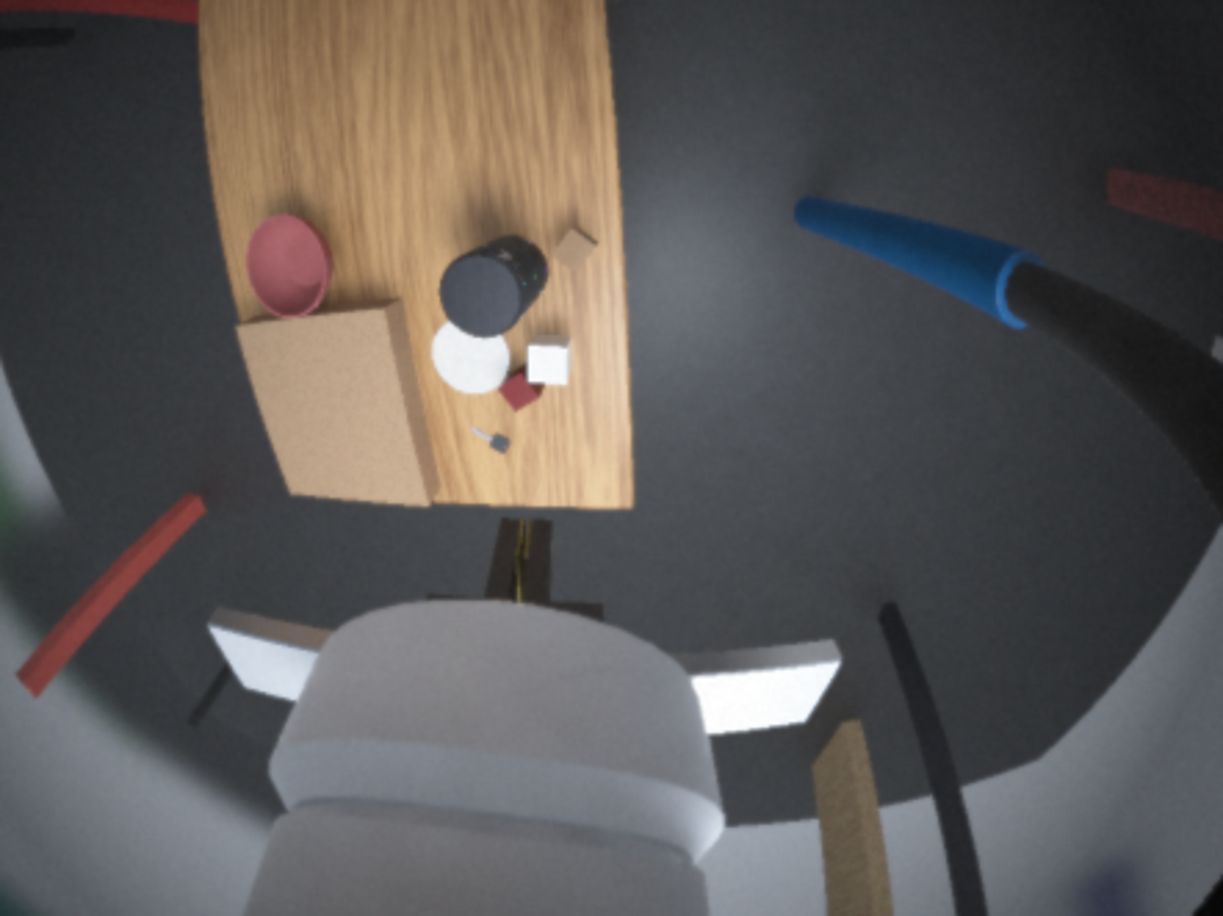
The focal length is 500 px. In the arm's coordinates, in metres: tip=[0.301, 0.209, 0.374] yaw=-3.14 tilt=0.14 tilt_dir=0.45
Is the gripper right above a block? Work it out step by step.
Block: pixel (574, 247)
Where the gripper would land: (616, 265)
Gap right in the image: about -0.038 m
Gap up in the image: about 0.020 m
Image right, in the arm's axes = (cos(yaw), sin(yaw)) = (cos(-3.14), sin(-3.14)) = (-1.000, -0.002)
Image up, in the arm's axes = (-sin(yaw), cos(yaw)) = (0.002, -1.000)
Move = gap right * image right + gap up * image up = -0.038 * (-1.000, -0.002) + 0.020 * (0.002, -1.000) = (0.038, -0.020) m
New position = tip + move = (0.301, 0.209) + (0.038, -0.020) = (0.339, 0.189) m
Length of the move = sqrt(0.038^2 + (-0.020)^2) = 0.043 m
Lined up (within 0.02 m)? 0.043 >= 0.02, so no
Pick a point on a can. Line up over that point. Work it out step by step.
Can: pixel (493, 286)
Where the gripper would land: (616, 265)
Gap right in the image: about -0.090 m
Gap up in the image: about -0.002 m
Image right, in the arm's axes = (cos(yaw), sin(yaw)) = (cos(-3.14), sin(-3.14)) = (-1.000, -0.002)
Image up, in the arm's axes = (-sin(yaw), cos(yaw)) = (0.002, -1.000)
Move = gap right * image right + gap up * image up = -0.090 * (-1.000, -0.002) + (-0.002) * (0.002, -1.000) = (0.090, 0.002) m
New position = tip + move = (0.301, 0.209) + (0.090, 0.002) = (0.391, 0.211) m
Length of the move = sqrt(0.090^2 + 0.002^2) = 0.090 m
Lined up to begin with (within 0.02 m)? 0.090 >= 0.02, so no
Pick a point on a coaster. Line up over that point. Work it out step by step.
Coaster: pixel (471, 361)
Where the gripper would land: (616, 265)
Gap right in the image: about -0.149 m
Gap up in the image: about -0.111 m
Image right, in the arm's axes = (cos(yaw), sin(yaw)) = (cos(-3.14), sin(-3.14)) = (-1.000, -0.002)
Image up, in the arm's axes = (-sin(yaw), cos(yaw)) = (0.002, -1.000)
Move = gap right * image right + gap up * image up = -0.149 * (-1.000, -0.002) + (-0.111) * (0.002, -1.000) = (0.149, 0.111) m
New position = tip + move = (0.301, 0.209) + (0.149, 0.111) = (0.450, 0.320) m
Length of the move = sqrt(0.149^2 + 0.111^2) = 0.186 m
Lined up to begin with (within 0.02 m)? 0.186 >= 0.02, so no
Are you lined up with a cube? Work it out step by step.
Cube: pixel (521, 388)
Where the gripper would land: (616, 265)
Gap right in the image: about -0.087 m
Gap up in the image: about -0.125 m
Image right, in the arm's axes = (cos(yaw), sin(yaw)) = (cos(-3.14), sin(-3.14)) = (-1.000, -0.002)
Image up, in the arm's axes = (-sin(yaw), cos(yaw)) = (0.002, -1.000)
Move = gap right * image right + gap up * image up = -0.087 * (-1.000, -0.002) + (-0.125) * (0.002, -1.000) = (0.087, 0.125) m
New position = tip + move = (0.301, 0.209) + (0.087, 0.125) = (0.388, 0.334) m
Length of the move = sqrt(0.087^2 + 0.125^2) = 0.152 m
Lined up (within 0.02 m)? 0.152 >= 0.02, so no
